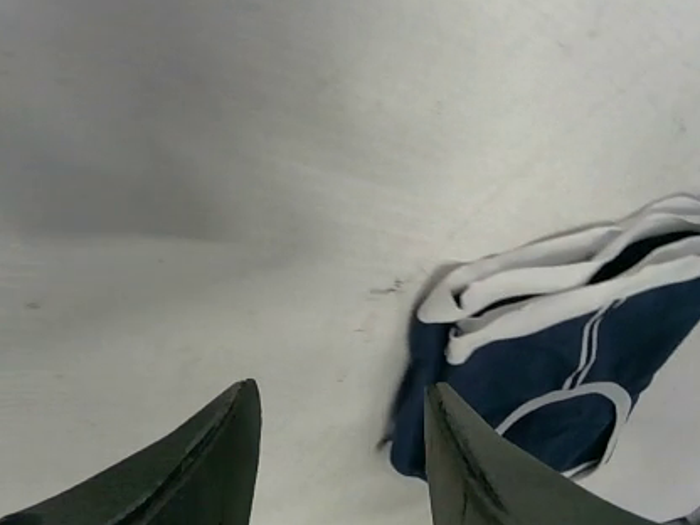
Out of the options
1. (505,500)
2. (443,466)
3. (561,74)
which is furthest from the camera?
(561,74)

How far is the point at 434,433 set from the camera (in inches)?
4.92

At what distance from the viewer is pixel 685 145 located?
0.779 ft

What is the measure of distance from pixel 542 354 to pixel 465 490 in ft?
0.630

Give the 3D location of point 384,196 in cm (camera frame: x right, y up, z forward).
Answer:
(1.0, 1.8, 18.9)

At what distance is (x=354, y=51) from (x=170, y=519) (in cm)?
11.1

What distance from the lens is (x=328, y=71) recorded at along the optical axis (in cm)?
15.5

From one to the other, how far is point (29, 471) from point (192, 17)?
0.148m

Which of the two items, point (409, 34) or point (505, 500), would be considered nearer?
point (505, 500)

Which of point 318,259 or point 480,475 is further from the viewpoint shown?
point 318,259

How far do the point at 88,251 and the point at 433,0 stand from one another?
0.325ft

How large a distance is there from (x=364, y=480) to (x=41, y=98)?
234 millimetres

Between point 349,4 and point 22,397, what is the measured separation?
13.3 cm

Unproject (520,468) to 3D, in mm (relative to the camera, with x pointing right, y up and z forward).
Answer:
(24, -29, 91)

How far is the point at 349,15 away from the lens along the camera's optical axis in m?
0.148

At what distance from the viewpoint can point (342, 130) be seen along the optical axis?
16.8cm

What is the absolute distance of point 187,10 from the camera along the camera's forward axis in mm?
133

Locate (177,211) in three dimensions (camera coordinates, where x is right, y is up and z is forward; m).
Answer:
(-0.041, 0.012, 0.162)

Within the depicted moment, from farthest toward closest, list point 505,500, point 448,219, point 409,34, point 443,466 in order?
point 448,219 > point 409,34 > point 443,466 > point 505,500

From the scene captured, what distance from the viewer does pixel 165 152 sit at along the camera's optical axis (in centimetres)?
15.1

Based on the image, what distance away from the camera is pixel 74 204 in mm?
149

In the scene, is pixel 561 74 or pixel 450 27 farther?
pixel 561 74

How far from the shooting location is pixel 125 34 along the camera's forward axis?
0.428ft
